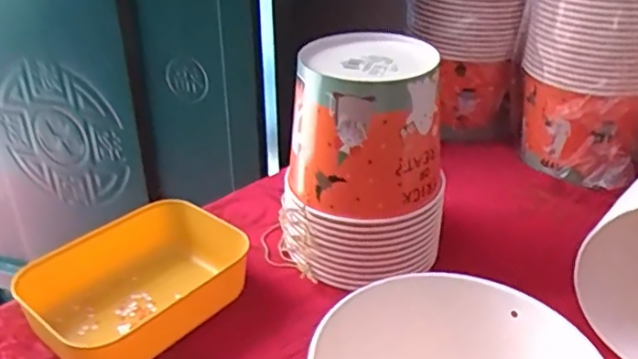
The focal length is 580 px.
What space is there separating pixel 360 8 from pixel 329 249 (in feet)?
2.080

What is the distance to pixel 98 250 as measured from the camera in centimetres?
57.0

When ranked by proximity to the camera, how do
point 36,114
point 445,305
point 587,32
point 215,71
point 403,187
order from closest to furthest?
point 445,305
point 403,187
point 587,32
point 215,71
point 36,114

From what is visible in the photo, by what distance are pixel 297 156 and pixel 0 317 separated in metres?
0.327

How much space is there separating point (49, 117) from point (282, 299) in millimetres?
644

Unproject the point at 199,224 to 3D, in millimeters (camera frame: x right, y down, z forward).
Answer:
(-123, 47, 590)

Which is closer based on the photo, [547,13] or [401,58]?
[401,58]

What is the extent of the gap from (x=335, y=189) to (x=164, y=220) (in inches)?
7.41

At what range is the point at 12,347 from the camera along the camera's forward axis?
0.512 metres

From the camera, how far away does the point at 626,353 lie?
480 millimetres

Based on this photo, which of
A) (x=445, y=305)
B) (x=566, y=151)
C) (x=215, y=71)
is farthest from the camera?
(x=215, y=71)

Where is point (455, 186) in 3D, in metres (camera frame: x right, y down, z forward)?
(0.173, 0.009, 0.736)

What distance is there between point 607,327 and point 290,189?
12.22 inches

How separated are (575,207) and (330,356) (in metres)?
0.435

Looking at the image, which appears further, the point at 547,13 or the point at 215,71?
the point at 215,71

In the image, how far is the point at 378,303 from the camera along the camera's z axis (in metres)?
0.406

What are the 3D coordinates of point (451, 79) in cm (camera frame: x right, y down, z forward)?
(18.9, -14.3, 82.5)

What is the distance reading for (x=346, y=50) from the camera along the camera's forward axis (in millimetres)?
580

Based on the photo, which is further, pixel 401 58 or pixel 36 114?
pixel 36 114

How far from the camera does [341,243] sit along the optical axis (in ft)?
1.847

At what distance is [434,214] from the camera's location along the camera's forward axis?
59.2 cm

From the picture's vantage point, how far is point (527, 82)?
2.491ft

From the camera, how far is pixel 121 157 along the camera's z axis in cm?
96.0
